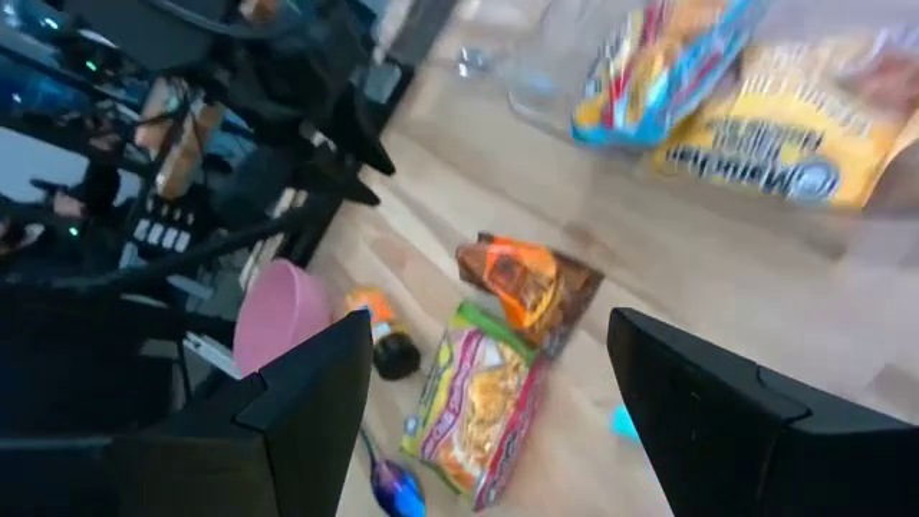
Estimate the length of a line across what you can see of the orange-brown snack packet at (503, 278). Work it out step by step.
Real span ≈ 12.1 cm
Opposite edges: (457, 255), (579, 316)
Span in pixels = √((579 − 457)² + (316 − 255)²) = 136 px
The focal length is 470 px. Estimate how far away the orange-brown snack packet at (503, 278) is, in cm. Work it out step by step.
Depth = focal length × real span / span in pixels = 470 × 12.1 / 136 = 41.8 cm
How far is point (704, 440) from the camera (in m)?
0.080
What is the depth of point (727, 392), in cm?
7.3
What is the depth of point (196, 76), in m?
0.299
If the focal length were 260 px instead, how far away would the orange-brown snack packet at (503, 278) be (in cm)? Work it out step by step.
Depth = focal length × real span / span in pixels = 260 × 12.1 / 136 = 23.1 cm
